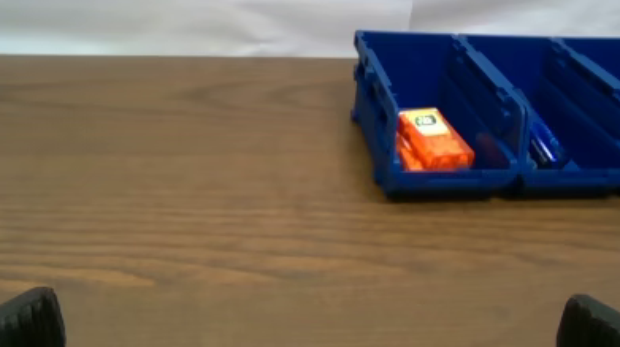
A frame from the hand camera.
1. Lateral shift needed to align the end effector with the orange box at (440,148)? Report lengths in centimetres. Number only. Positive means right.
+8.8
2. How deep is the orange box at (440,148) relative to the fingertips, in the gripper's pointing direction? Report lengths in centimetres. Number only.
27.7
